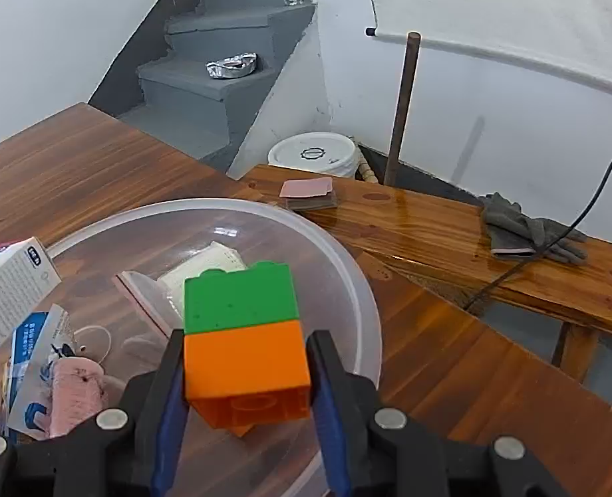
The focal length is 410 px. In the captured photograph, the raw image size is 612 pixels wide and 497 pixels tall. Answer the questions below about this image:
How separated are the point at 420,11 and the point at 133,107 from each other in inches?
60.93

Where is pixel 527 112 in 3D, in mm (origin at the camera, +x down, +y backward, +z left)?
(-330, -878, -567)

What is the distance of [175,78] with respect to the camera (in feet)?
4.870

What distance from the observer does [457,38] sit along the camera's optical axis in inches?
36.32

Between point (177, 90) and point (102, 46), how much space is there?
0.595m

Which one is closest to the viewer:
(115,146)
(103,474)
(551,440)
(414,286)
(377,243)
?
(103,474)

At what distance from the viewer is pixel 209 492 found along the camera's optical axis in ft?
0.465

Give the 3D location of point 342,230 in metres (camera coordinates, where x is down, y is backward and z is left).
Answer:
(-0.036, -0.813, -0.074)

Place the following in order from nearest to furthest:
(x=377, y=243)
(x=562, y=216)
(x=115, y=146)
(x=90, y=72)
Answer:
(x=115, y=146)
(x=377, y=243)
(x=562, y=216)
(x=90, y=72)

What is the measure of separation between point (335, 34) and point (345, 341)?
1348mm

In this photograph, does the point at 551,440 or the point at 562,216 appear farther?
the point at 562,216

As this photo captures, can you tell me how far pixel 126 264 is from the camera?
0.254 metres

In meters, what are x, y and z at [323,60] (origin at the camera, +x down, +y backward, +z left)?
(-0.687, -1.392, -0.081)

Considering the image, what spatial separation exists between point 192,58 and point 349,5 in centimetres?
89.6

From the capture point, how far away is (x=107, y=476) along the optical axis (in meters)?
0.060

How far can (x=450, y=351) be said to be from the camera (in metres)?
0.182

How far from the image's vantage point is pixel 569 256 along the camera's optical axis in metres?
0.612

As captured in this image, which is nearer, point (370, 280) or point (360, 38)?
point (370, 280)

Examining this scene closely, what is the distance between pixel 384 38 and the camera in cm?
111.8

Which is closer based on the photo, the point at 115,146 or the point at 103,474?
the point at 103,474

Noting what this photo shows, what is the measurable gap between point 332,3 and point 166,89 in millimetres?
832

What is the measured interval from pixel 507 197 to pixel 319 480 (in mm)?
1136

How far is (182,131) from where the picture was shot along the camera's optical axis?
154.0 cm
